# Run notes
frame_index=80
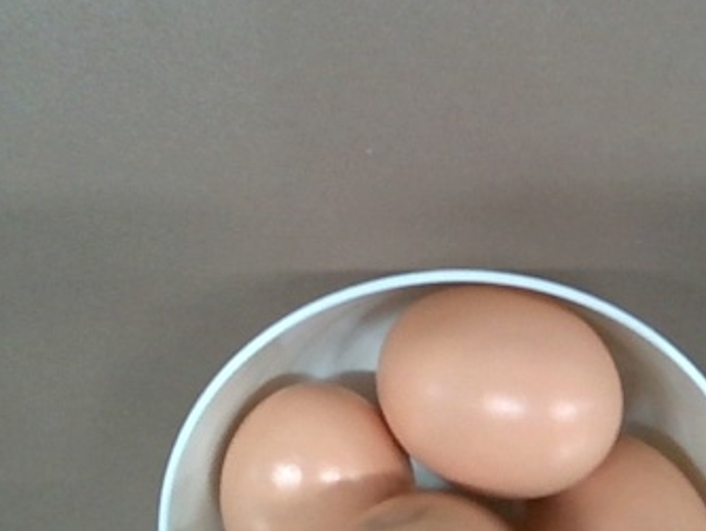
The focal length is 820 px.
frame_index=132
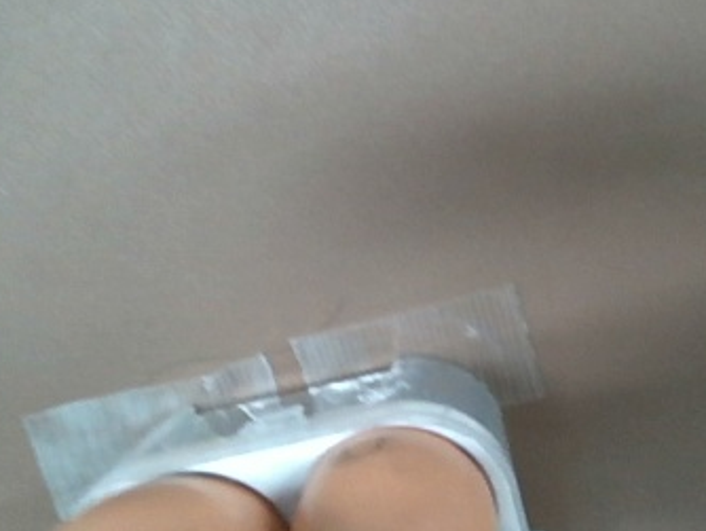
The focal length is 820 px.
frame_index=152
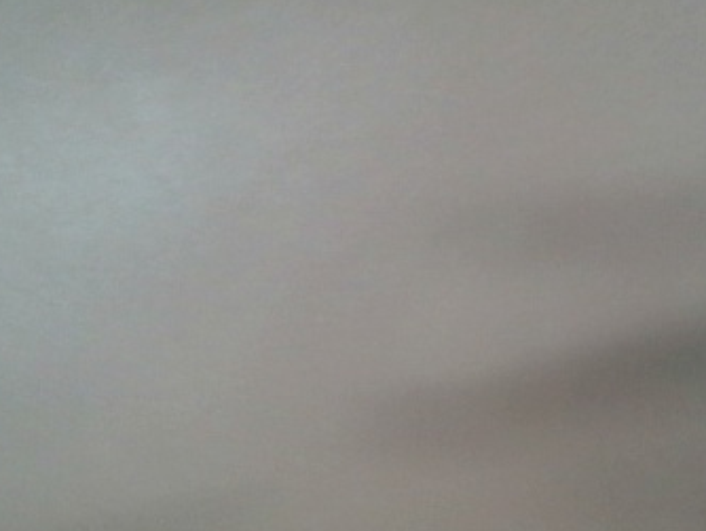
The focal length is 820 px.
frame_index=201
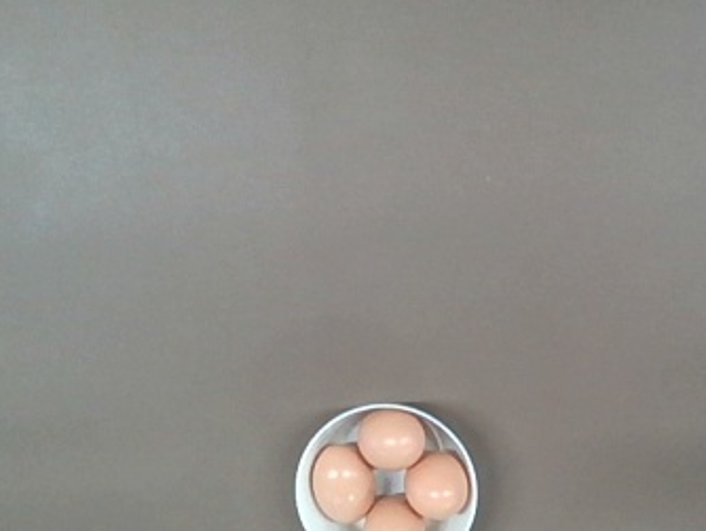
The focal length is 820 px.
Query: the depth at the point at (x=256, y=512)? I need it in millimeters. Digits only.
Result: 589
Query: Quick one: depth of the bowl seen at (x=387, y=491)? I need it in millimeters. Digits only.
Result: 547
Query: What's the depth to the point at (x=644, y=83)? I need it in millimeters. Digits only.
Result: 526
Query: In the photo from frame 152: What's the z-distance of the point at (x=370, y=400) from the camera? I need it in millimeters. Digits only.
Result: 375
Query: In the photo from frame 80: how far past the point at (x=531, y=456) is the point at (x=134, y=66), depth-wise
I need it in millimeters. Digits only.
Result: 48
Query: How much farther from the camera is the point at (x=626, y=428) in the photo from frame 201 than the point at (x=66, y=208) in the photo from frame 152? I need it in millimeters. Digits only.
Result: 165
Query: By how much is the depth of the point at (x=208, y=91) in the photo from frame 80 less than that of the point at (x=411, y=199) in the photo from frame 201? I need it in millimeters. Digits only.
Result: 368
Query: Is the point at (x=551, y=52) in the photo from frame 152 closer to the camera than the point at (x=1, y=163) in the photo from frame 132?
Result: no
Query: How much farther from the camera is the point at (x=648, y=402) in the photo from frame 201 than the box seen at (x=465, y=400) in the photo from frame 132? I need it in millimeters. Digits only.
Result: 359
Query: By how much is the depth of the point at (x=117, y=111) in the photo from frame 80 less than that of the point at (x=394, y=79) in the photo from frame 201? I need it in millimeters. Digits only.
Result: 359
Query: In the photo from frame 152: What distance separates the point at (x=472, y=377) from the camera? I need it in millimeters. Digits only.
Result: 368
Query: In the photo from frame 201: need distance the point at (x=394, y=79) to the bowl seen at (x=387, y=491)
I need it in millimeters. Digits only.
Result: 276
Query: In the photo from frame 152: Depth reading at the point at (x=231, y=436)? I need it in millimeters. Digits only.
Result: 385
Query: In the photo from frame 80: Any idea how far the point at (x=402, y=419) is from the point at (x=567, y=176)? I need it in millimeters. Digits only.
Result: 68
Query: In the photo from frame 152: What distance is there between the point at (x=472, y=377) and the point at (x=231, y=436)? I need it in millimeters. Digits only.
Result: 115
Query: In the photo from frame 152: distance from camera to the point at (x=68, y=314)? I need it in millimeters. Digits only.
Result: 386
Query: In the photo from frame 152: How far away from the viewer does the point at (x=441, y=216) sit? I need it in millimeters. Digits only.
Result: 360
